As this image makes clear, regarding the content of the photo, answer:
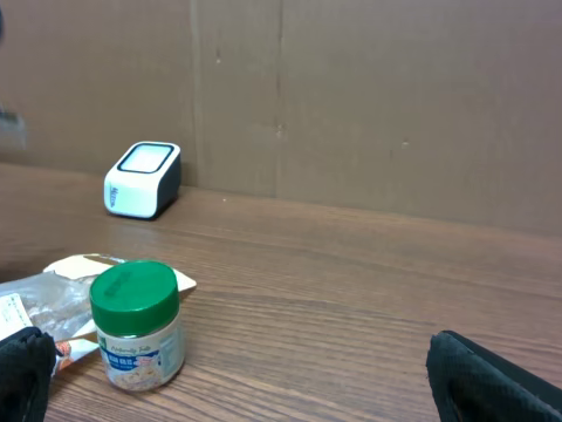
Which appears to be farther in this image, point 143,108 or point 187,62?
point 143,108

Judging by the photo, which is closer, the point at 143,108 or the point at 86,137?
the point at 143,108

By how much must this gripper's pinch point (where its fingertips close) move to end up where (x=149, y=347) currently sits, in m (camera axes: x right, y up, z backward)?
(-0.089, -0.066, -0.178)

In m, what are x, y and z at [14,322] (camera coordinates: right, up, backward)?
(-0.235, -0.099, -0.314)

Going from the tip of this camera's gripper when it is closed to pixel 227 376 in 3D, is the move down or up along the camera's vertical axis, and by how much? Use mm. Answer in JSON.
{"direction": "down", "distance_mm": 104}

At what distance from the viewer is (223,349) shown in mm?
340

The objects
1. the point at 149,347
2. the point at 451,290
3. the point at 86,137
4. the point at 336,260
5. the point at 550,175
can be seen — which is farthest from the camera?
the point at 86,137

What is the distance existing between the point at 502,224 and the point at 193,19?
56.2cm

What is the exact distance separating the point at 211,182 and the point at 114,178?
0.596 feet

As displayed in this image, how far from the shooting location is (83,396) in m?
0.286

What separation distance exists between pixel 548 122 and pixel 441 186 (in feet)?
0.491

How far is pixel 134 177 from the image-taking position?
550 millimetres

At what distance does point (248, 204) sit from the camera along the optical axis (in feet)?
2.068

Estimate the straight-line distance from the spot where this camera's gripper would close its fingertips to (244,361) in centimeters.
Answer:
25.7

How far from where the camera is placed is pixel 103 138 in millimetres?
711

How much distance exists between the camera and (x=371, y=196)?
622mm

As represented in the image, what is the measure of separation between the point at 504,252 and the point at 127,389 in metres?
0.485

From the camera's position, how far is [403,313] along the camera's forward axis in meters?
0.402

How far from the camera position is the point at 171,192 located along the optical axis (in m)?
0.607

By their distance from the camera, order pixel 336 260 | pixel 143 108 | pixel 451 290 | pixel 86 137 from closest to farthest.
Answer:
pixel 451 290 < pixel 336 260 < pixel 143 108 < pixel 86 137

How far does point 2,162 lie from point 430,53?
89.1 centimetres

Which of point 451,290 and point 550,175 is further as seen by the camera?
point 550,175

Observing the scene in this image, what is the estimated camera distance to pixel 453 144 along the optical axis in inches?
22.11

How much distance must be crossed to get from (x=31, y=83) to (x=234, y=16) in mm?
453

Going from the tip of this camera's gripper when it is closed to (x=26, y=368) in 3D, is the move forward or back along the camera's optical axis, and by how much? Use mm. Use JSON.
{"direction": "back", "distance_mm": 18}

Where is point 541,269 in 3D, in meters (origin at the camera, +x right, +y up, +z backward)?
(0.318, -0.071, -0.492)

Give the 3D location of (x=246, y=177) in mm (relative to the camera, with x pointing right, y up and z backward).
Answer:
(-62, 58, -663)
